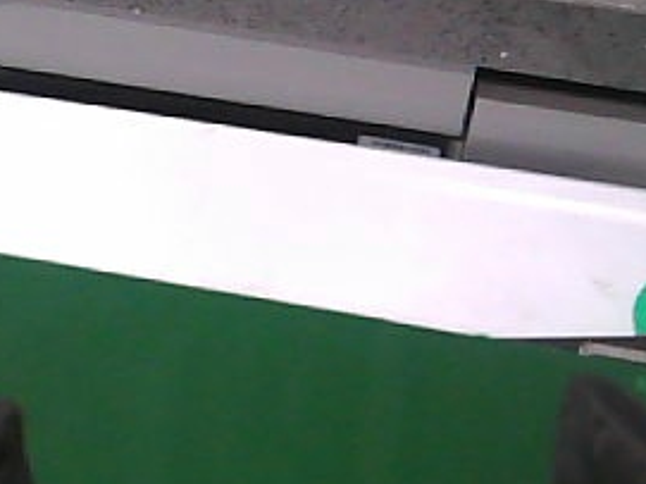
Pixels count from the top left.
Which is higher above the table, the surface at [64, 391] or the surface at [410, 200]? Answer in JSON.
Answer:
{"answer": "surface at [64, 391]"}
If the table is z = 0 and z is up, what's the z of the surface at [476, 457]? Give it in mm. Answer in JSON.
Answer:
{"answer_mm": 69}
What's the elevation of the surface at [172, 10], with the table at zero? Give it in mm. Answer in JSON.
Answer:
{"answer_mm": 61}
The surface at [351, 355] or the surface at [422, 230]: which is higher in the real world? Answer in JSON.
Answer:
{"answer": "surface at [351, 355]"}
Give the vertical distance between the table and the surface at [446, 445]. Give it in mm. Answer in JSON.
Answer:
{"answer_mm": 69}
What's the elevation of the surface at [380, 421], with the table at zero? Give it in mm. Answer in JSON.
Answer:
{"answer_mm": 69}
